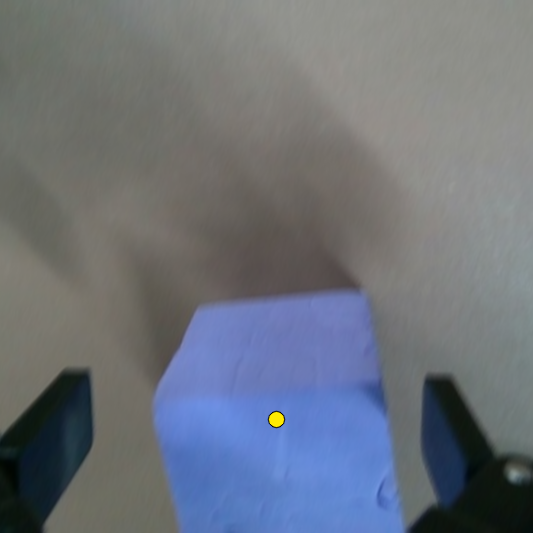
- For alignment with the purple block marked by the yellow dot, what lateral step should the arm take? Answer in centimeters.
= right by 0.6
